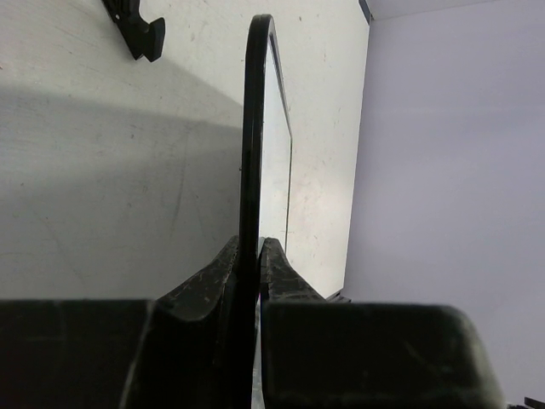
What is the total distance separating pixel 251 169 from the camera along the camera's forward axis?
10.2 centimetres

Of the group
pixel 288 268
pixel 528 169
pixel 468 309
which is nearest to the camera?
pixel 288 268

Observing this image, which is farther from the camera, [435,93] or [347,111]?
[435,93]

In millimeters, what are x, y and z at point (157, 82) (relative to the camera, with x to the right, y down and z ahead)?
(-93, -108, 286)

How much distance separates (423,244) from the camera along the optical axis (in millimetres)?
811

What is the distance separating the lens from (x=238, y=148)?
1.310 ft

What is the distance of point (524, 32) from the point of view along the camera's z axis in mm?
723

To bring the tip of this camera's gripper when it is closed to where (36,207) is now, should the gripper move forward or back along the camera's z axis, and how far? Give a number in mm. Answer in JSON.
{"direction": "forward", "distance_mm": 63}

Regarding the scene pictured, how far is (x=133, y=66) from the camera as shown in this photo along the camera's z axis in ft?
0.863

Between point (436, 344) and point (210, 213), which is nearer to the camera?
point (436, 344)

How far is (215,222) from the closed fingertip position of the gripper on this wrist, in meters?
0.230

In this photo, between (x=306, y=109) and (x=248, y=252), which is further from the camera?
(x=306, y=109)

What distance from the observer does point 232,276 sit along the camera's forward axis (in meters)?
0.098

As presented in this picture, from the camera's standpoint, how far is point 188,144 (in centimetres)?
32.6

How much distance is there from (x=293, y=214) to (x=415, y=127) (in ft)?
1.552

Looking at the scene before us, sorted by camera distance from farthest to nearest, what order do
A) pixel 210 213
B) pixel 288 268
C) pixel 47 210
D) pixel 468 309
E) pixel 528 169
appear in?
pixel 468 309, pixel 528 169, pixel 210 213, pixel 47 210, pixel 288 268

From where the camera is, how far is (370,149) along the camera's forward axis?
2.855 ft

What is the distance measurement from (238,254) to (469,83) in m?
0.871

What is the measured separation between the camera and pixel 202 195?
35.0 cm

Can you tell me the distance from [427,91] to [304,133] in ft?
1.470

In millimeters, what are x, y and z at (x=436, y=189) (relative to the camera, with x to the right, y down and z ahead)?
(409, -44, 799)

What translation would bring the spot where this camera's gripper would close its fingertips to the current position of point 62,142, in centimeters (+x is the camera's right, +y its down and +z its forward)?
(-13.1, -6.0, 7.3)

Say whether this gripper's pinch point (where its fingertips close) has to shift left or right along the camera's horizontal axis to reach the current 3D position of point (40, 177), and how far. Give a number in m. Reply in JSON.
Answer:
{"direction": "left", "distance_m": 0.140}

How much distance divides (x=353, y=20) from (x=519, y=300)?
705 millimetres

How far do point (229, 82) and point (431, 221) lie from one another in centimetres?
64.1

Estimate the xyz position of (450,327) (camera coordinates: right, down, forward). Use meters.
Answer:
(0.018, 0.012, 0.033)

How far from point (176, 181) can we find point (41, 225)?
0.407ft
